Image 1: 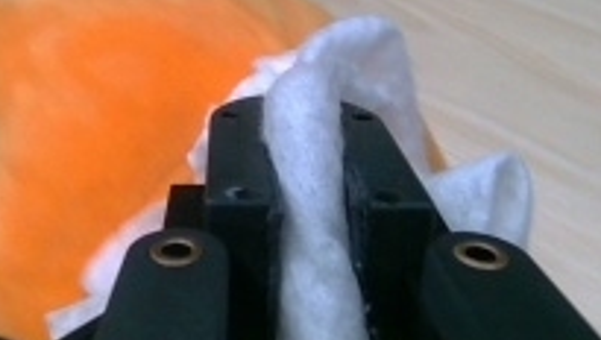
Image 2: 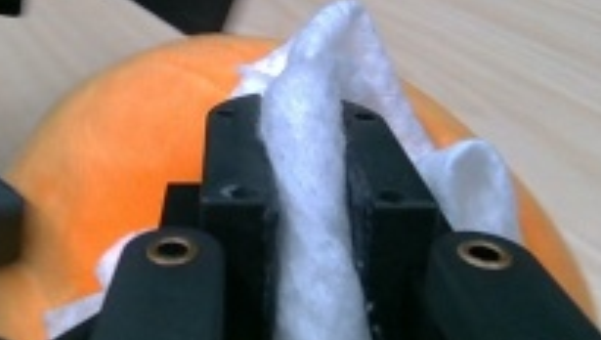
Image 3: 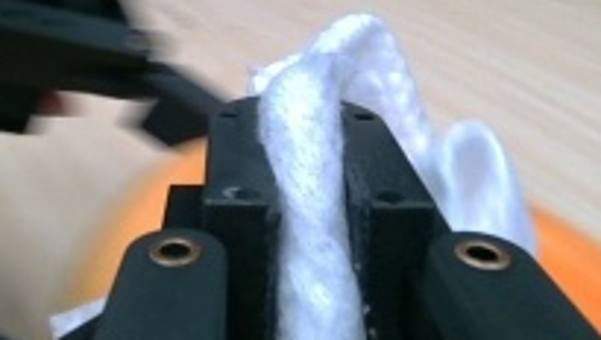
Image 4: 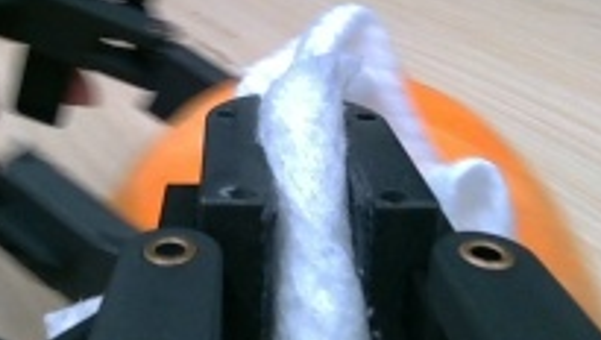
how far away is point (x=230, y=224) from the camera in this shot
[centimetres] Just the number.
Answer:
7.6
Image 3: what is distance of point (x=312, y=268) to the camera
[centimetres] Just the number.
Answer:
8.2
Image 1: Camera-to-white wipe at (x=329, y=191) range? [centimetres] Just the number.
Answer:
8.8
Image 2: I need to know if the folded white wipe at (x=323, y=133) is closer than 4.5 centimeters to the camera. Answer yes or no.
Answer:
no
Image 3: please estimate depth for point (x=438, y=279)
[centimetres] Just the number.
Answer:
6.9
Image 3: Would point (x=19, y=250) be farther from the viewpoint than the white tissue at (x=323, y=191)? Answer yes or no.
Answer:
yes
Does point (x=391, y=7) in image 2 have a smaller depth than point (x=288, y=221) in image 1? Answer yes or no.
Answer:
no
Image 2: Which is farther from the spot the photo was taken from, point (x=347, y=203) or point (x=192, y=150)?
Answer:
point (x=192, y=150)
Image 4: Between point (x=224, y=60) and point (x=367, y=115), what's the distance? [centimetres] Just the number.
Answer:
33.2
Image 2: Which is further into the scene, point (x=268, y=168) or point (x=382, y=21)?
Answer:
point (x=382, y=21)
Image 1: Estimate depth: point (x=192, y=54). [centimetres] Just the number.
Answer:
11.6
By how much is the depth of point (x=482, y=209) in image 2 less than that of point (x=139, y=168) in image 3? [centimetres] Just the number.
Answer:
19.7
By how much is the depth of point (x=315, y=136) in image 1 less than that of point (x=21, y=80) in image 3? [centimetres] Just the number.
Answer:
5.6
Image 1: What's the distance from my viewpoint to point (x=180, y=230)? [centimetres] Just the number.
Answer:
7.4
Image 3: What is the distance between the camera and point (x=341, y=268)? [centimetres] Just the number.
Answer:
8.2
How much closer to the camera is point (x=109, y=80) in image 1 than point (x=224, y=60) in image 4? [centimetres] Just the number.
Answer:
31.2
